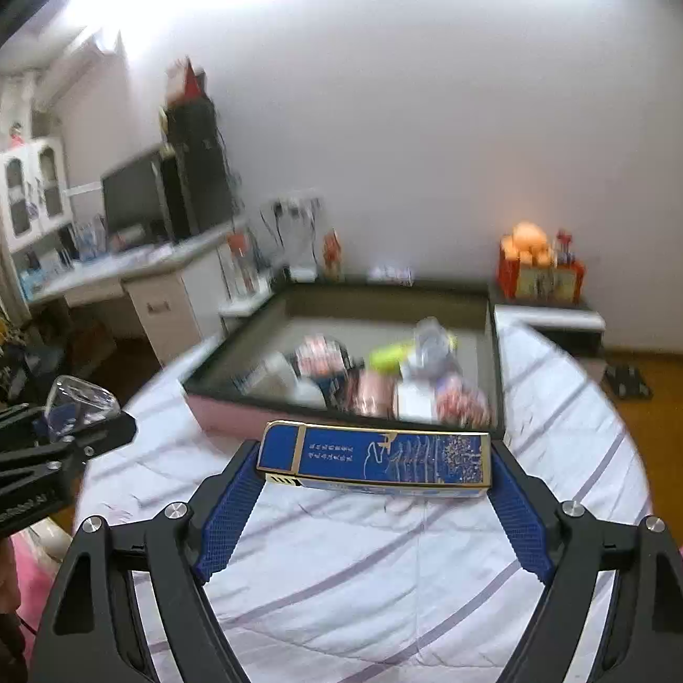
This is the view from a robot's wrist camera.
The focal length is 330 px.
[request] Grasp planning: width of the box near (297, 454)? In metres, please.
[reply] 0.020 metres.
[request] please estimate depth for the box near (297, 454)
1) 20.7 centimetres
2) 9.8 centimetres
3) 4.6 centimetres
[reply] 2
